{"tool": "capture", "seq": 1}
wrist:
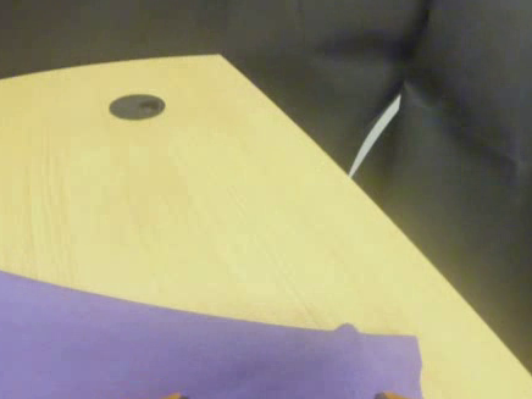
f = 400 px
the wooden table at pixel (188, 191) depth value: 26.1 centimetres.
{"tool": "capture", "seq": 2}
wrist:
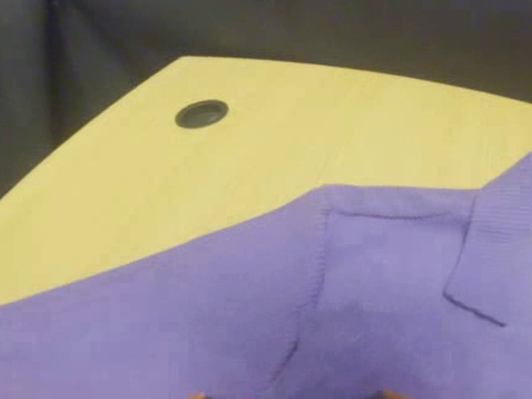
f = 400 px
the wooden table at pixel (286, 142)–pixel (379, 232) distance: 13.6 centimetres.
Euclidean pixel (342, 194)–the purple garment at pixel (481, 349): 14.1 centimetres.
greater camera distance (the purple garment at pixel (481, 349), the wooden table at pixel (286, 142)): The wooden table.
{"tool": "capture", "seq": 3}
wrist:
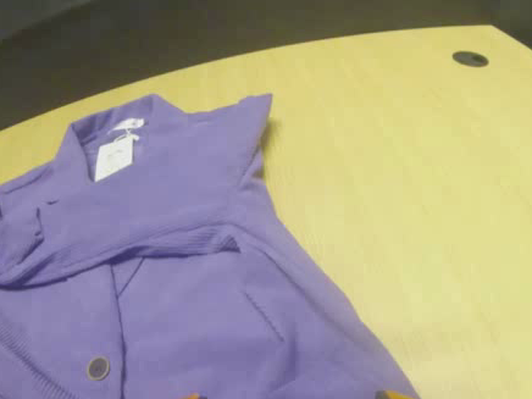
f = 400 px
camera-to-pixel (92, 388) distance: 22.5 centimetres.
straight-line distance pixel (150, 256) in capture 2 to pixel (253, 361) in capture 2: 10.9 centimetres.
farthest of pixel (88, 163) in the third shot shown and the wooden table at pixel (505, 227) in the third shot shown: Pixel (88, 163) in the third shot shown.
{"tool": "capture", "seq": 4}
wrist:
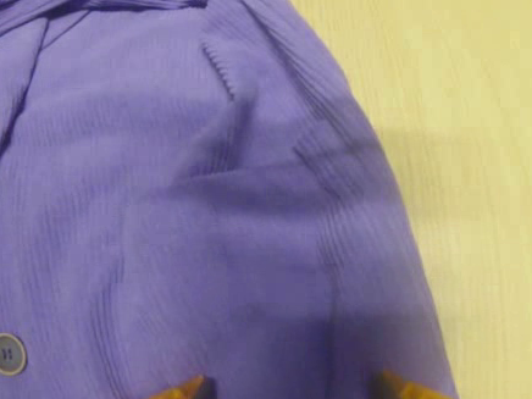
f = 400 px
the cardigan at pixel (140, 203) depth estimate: 15.2 centimetres.
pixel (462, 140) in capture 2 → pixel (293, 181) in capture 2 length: 15.6 centimetres.
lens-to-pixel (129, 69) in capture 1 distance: 43.1 centimetres.
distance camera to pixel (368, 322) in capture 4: 13.1 centimetres.
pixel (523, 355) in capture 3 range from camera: 19.7 centimetres.
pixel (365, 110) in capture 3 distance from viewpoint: 43.2 centimetres.
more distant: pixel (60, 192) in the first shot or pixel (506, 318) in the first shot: Pixel (506, 318) in the first shot.
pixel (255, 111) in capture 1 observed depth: 37.2 centimetres.
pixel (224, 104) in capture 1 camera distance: 37.7 centimetres.
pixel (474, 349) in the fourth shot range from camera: 12.7 centimetres.
